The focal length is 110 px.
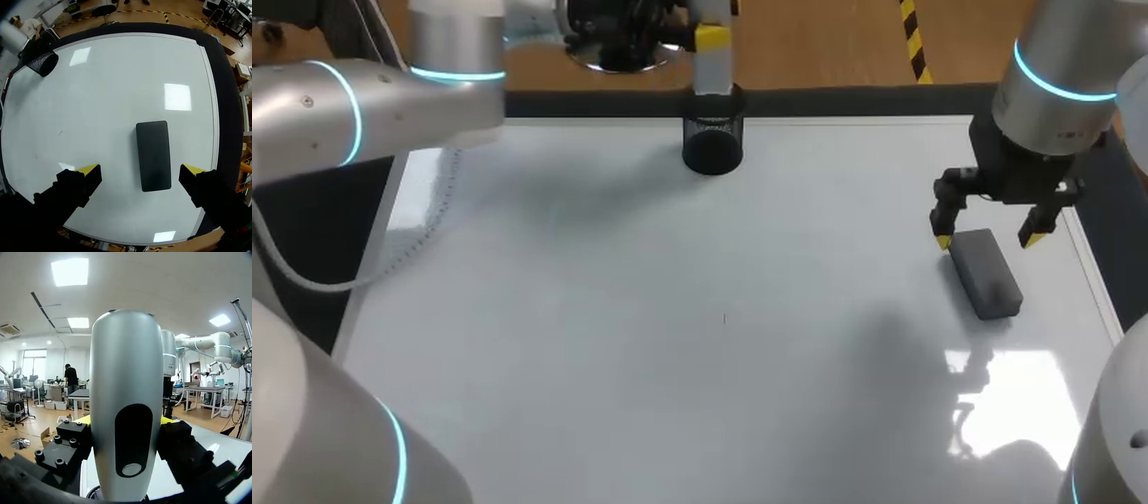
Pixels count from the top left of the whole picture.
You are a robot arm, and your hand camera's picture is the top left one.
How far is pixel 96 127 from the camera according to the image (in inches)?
8.15

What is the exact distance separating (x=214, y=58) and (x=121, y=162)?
35.4cm

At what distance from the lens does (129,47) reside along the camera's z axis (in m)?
0.215

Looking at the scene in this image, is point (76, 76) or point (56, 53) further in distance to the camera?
point (56, 53)

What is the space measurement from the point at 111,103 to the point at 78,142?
10.3 centimetres

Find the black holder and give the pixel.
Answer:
(42, 62)

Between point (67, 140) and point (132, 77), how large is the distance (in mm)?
192

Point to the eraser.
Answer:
(152,142)

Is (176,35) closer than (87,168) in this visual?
No

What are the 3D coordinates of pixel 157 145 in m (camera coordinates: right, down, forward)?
(0.044, 0.028, 0.150)

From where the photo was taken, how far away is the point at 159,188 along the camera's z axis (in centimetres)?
14.3

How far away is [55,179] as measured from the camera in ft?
0.702

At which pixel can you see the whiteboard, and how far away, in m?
(110, 94), 0.209 m

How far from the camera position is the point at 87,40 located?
0.236 metres

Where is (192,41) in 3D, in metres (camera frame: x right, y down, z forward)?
(0.177, -0.238, 0.197)

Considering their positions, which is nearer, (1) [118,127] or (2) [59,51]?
(1) [118,127]

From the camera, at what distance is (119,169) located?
0.195 meters

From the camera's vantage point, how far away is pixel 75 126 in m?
0.214

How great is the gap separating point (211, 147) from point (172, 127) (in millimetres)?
100

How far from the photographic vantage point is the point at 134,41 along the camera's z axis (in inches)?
8.51
